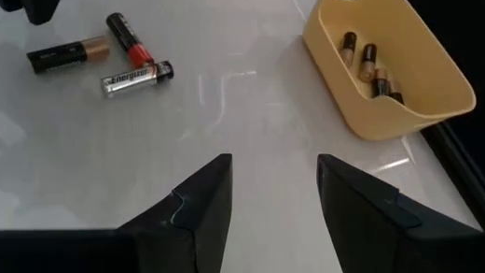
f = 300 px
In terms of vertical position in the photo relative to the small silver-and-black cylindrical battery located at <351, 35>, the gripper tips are further down.
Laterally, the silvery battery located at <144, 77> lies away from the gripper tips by 8.0 cm to the left.
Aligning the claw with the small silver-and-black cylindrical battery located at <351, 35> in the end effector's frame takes 10.0 cm to the right and 2.3 cm up.
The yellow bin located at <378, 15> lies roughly 27.4 cm from the fingertips.
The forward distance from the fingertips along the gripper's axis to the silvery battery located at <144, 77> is 10.8 cm.
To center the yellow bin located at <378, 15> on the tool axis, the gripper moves 12.9 cm to the right and 4.3 cm up.
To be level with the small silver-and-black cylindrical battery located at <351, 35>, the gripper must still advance 22.8 cm.
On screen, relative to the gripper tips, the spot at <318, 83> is higher.
